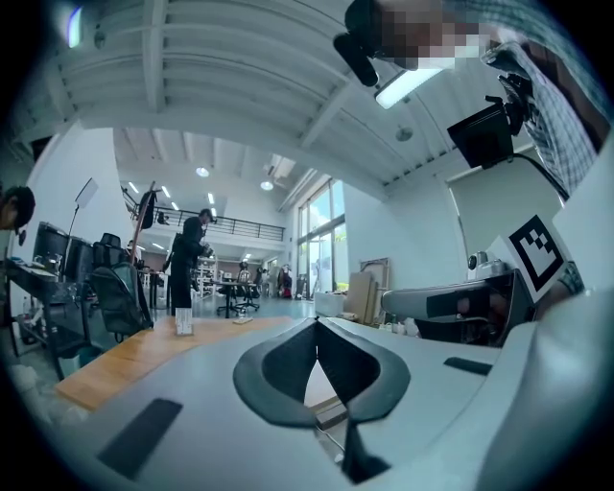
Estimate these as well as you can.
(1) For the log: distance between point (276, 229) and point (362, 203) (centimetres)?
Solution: Roughly 465.3 cm.
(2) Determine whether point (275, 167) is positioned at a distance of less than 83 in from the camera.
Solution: nope
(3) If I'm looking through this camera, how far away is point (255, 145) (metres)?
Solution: Approximately 1.535 m.
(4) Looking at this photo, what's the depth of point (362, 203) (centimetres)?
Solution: About 334.9 cm from the camera.
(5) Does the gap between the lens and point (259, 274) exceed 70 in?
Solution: yep
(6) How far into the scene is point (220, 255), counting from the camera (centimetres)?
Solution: The depth is 573.1 cm.
